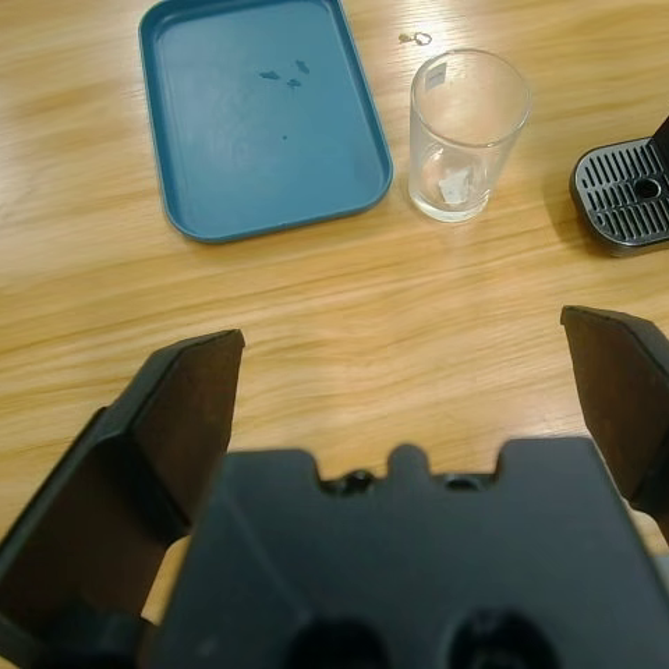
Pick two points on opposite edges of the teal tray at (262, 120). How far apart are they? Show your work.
Physical size ~ 17.2 cm
Edges: (150, 128), (369, 91)
Size in pixels = sqrt((369 - 150)**2 + (128 - 91)**2) = 222 px
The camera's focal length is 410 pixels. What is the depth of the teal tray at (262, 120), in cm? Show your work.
Depth = focal length * physical size / size in pixels = 410 * 17.2 / 222 = 31.8 cm
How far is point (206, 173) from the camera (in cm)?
31.7
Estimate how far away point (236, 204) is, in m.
0.312
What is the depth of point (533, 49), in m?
0.361
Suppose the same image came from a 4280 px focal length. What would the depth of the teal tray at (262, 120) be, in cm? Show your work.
Depth = focal length * physical size / size in pixels = 4280 * 17.2 / 222 = 331.6 cm
